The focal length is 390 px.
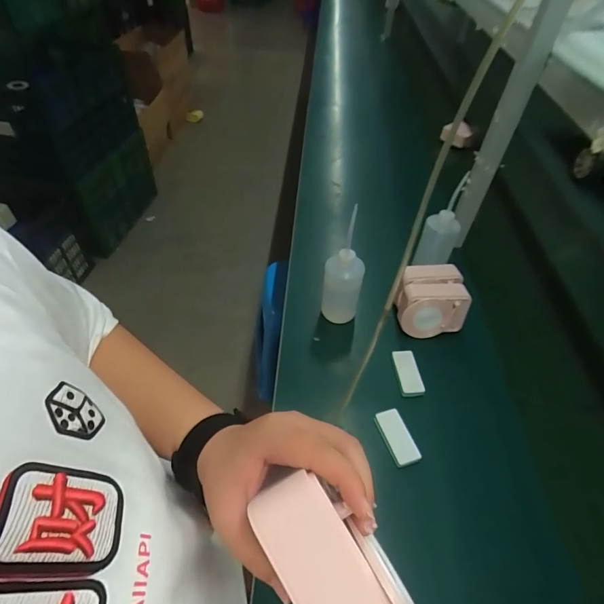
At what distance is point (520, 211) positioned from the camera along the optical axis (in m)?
1.395

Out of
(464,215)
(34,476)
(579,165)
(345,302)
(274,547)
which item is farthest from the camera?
(579,165)

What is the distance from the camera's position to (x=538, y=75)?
66.8 cm

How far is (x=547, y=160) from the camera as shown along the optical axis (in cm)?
124.6

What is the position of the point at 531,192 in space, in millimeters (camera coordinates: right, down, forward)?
(792, -379, 1337)

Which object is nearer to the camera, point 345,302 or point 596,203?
point 345,302

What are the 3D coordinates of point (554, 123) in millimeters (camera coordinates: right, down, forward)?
(752, -533, 1153)

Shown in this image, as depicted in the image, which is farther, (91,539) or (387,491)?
(387,491)

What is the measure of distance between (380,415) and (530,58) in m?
0.661

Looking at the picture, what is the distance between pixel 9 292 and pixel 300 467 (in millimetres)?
186

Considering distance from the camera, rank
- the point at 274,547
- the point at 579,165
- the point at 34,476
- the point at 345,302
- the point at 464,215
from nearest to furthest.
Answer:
the point at 34,476
the point at 274,547
the point at 345,302
the point at 464,215
the point at 579,165

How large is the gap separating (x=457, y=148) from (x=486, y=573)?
1202 millimetres

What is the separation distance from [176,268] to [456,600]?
72.60 inches

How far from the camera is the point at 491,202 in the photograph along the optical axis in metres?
1.427

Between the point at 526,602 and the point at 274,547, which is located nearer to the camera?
the point at 274,547

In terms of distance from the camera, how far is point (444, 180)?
1392 millimetres

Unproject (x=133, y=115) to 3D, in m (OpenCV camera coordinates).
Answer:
(-0.837, -0.928, 1.918)

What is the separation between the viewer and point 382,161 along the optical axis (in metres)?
1.638

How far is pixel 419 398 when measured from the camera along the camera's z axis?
71.4 centimetres

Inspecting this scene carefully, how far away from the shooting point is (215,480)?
10.74 inches

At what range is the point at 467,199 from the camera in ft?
2.903

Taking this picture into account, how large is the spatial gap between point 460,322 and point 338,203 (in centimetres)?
52.4

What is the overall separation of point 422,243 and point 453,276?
0.103 meters
